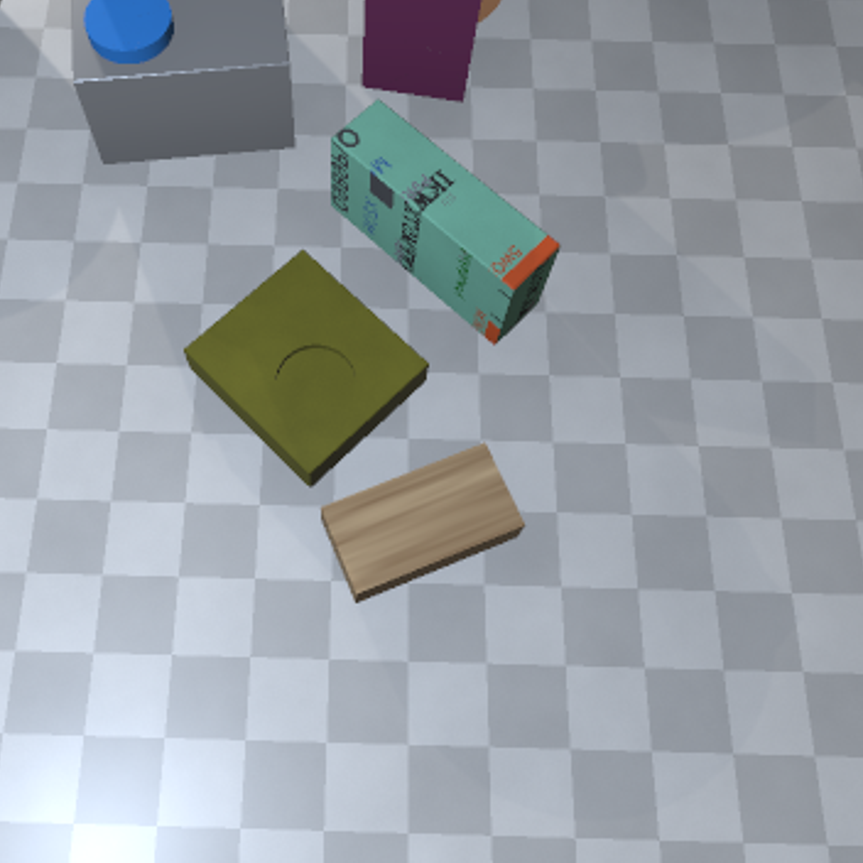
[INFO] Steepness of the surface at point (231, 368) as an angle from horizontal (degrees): 0
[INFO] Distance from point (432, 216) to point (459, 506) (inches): 5
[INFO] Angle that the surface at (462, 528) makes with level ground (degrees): 0
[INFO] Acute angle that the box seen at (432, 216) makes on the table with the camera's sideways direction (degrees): 43
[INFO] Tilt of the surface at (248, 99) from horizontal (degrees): 90
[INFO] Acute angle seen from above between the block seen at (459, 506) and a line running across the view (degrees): 24
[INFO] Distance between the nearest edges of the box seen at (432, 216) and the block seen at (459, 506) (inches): 2
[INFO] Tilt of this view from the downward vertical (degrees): 21
